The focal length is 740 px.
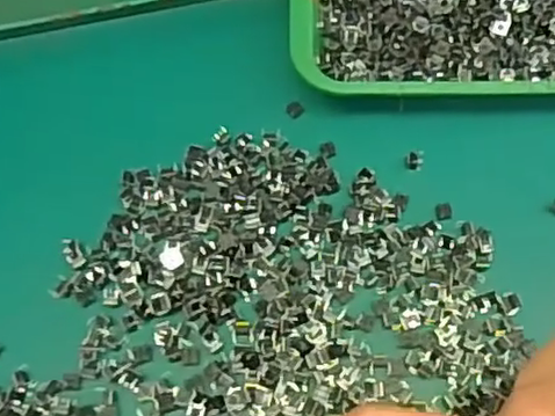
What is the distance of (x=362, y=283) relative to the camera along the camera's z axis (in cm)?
30.3

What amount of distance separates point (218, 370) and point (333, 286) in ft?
0.181

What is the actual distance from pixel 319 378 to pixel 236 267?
5.7 centimetres

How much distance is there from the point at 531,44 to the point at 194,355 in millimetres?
203

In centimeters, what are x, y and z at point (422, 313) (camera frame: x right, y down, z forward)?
(5.8, 4.2, 29.6)

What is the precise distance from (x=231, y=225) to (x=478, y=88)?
123mm

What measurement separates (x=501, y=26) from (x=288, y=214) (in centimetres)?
13.3

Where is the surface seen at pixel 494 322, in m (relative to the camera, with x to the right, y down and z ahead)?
(0.087, 0.046, 0.293)

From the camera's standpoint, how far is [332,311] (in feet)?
0.978

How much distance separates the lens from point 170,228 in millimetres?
317

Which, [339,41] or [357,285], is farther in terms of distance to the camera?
[339,41]

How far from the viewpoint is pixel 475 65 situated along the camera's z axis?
32.7cm

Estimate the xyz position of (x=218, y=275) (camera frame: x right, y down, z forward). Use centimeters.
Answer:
(-2.3, 2.7, 30.6)

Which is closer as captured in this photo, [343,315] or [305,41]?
[343,315]

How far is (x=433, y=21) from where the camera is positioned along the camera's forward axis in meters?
0.331

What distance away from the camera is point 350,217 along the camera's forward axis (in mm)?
313

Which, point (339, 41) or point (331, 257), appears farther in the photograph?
point (339, 41)

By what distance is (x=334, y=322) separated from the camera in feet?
0.972

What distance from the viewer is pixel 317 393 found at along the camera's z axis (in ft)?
0.935

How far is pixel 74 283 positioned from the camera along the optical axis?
1.014 feet
